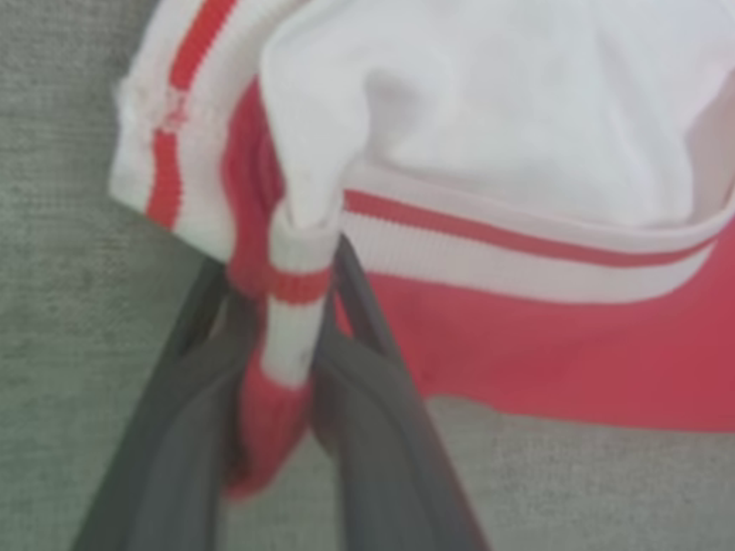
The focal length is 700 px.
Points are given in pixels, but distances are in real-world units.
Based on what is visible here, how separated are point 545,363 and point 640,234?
3.5 centimetres

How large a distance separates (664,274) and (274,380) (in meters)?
0.09

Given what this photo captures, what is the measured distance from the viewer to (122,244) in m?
0.11

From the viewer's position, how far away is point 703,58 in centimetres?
13.9

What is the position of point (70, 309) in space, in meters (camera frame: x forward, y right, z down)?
(0.105, -0.046, 0.005)

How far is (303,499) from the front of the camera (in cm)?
13.1

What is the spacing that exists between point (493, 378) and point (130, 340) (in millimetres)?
73

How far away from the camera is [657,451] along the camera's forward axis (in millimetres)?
177

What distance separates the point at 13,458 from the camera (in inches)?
4.08

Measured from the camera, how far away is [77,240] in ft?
0.34

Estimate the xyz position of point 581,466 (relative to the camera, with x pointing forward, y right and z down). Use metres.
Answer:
(0.165, 0.047, 0.042)

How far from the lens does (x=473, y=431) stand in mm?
149

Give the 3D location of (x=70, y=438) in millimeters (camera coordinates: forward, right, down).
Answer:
(107, -46, 25)

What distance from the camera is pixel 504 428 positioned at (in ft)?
0.50

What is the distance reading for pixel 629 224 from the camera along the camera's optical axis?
130 mm
